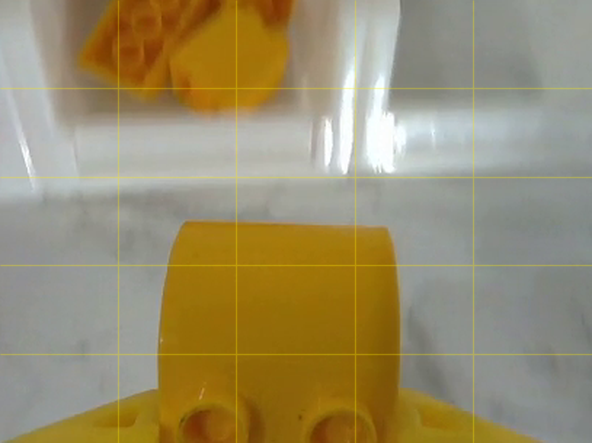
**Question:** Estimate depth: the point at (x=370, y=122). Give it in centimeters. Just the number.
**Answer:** 22.0

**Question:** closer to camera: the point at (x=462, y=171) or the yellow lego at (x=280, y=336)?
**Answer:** yellow lego at (x=280, y=336)

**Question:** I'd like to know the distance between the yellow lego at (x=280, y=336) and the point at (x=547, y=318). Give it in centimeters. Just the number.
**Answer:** 21.9

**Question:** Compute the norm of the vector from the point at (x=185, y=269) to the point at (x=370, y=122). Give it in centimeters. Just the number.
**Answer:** 15.3

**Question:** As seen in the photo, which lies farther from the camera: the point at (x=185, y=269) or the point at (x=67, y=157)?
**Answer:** point at (x=67, y=157)

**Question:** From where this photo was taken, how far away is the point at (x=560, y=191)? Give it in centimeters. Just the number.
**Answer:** 27.7

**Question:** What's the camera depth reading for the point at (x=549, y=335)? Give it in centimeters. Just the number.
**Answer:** 25.8

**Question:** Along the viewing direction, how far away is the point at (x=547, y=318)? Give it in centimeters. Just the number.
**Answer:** 26.0

